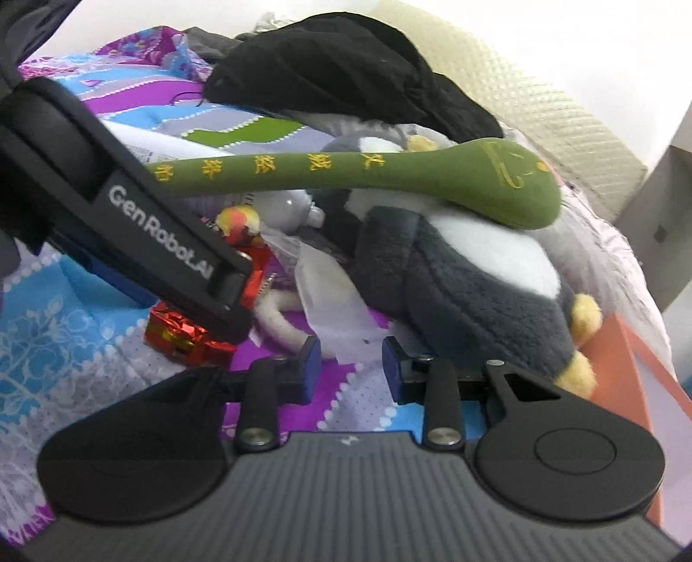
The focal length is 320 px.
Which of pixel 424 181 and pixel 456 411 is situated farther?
pixel 424 181

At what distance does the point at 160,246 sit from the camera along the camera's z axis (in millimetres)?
66

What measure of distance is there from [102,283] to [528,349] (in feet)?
0.88

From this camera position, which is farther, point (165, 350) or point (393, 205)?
point (393, 205)

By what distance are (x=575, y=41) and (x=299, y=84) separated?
1.77 metres

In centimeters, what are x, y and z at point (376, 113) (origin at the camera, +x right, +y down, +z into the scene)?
(3.9, -23.6, 45.5)

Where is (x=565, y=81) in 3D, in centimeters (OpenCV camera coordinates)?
(116.5, -101.6, 124.1)

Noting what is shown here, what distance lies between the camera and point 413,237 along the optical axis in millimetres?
226

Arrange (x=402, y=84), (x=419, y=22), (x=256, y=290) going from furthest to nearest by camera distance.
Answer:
1. (x=419, y=22)
2. (x=402, y=84)
3. (x=256, y=290)

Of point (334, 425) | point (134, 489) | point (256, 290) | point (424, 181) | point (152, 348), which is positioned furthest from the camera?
point (424, 181)

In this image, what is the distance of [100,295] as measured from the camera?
0.15 meters

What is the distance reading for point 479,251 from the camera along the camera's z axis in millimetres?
210

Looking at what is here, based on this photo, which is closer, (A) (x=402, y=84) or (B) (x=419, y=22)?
(A) (x=402, y=84)

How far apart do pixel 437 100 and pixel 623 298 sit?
507 millimetres

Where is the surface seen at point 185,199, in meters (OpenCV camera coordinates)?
(-0.118, -0.048, 0.202)

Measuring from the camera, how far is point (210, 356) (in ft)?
0.53

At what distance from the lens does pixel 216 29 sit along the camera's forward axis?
1.18 metres

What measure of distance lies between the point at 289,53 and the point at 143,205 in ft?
1.51

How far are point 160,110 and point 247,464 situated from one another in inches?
17.06

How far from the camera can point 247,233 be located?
215mm

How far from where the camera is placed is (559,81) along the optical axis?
1.26 meters

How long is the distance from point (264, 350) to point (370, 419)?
7.9 centimetres

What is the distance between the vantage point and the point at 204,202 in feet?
0.70
